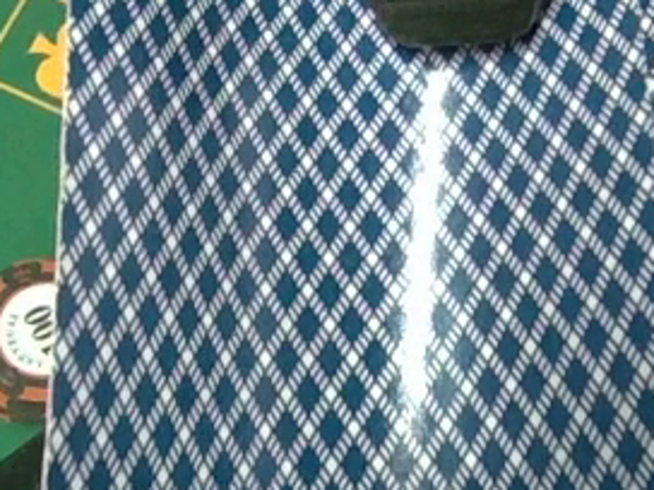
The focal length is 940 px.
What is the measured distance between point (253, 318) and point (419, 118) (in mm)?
22

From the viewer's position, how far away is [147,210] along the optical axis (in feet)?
0.247

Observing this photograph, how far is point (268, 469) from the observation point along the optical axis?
75 millimetres

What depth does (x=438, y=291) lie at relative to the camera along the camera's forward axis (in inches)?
3.09

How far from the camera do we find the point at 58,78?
1.108ft

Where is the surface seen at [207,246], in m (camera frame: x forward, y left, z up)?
(0.077, 0.009, 0.000)

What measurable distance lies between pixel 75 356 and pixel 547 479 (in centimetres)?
3.7

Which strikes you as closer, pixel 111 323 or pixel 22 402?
pixel 111 323

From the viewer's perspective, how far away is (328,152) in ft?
0.266

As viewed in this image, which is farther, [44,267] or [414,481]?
[44,267]

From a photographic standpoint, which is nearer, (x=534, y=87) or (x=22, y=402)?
(x=534, y=87)

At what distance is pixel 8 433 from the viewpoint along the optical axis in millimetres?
302

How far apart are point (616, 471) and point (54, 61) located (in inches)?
11.88

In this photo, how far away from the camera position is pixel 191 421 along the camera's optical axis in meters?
0.074

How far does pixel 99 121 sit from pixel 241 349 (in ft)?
0.069

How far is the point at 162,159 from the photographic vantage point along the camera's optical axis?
0.250 feet

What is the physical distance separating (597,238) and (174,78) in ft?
0.123

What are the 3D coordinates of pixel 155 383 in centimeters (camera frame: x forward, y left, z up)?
(7.4, 1.3, -1.0)

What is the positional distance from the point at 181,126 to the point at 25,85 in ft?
0.904

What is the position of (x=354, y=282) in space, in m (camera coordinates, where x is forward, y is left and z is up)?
(0.079, -0.002, -0.003)

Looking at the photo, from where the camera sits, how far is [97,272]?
0.073 m
